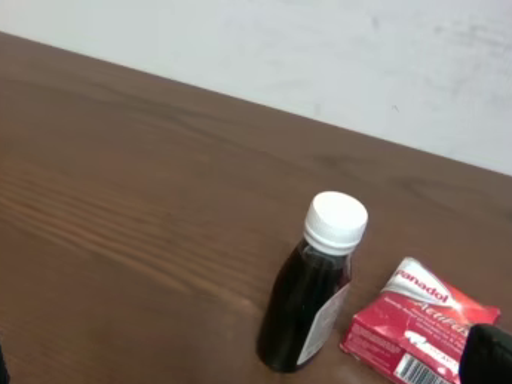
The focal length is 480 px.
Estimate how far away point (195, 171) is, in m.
0.468
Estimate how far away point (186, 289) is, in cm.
33.6
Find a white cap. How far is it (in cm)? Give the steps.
Pixel: (334, 224)
Endpoints: (325, 253), (344, 195)
Apparent span = sqrt((344 - 325)^2 + (253 - 195)^2) = 61 px
True span: about 3.2 cm
Distance from the camera = focal length * true span / apparent span = 480 * 3.2 / 61 = 25.2 cm
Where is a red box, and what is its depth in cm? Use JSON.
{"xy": [407, 334], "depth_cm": 28.6}
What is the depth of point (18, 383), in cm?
25.9
